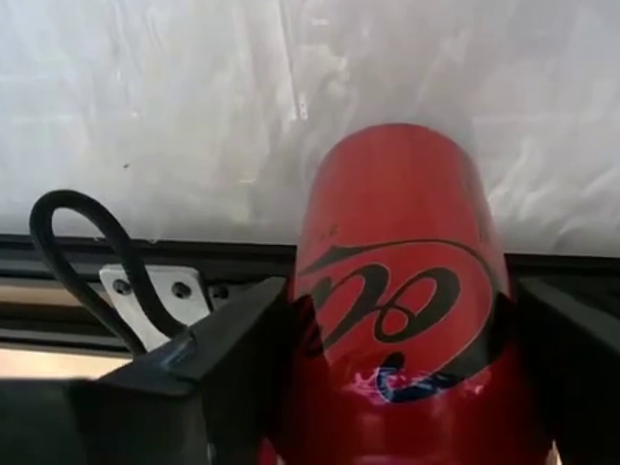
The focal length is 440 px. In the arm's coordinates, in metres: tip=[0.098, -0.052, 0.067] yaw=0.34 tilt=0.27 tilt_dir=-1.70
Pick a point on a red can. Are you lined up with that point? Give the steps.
Red can: at (401, 294)
Going straight down, the gripper lands at: (396, 157)
Offset right in the picture ≈ 0.003 m
Offset up in the picture ≈ 0.016 m (as if seen from straight overhead; perspective puts the point's pixel below the landing spot)
Picture right, in the arm's axes = (cos(yaw), sin(yaw)) = (cos(0.34), sin(0.34)) = (0.943, 0.333)
Picture up, in the arm's axes = (-sin(yaw), cos(yaw)) = (-0.333, 0.943)
Move = offset right × picture right + offset up × picture up = 0.003 × (0.943, 0.333) + 0.016 × (-0.333, 0.943) = (-0.002, 0.016) m
Target = tip + move = (0.098, -0.052) + (-0.002, 0.016) = (0.096, -0.036) m
Length of the move = √((-0.002)² + 0.016²) = 0.016 m
Lined up (within 0.02 m)? 0.016 < 0.02, so yes
